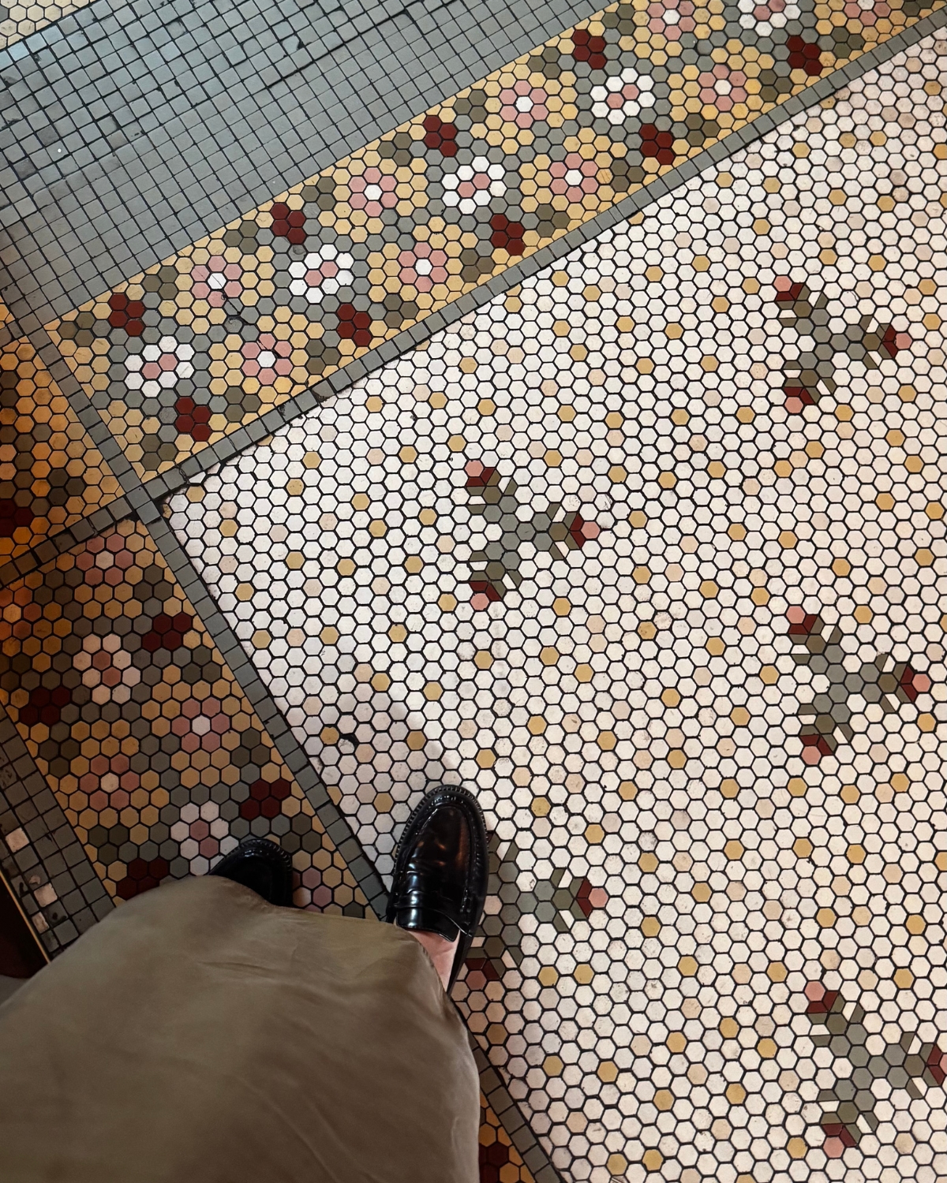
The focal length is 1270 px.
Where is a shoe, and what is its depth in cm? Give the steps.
Position in the image: (442, 870)
Edges: (447, 785), (449, 993)
Apparent size = √((449 - 447)² + (993 - 785)²) = 208 px
Real size ≈ 21.5 cm
Distance from the camera = focal length × real size / apparent size = 1270 × 21.5 / 208 = 131.3 cm
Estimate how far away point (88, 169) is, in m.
1.438
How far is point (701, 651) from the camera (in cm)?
139.9
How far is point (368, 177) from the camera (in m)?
1.463
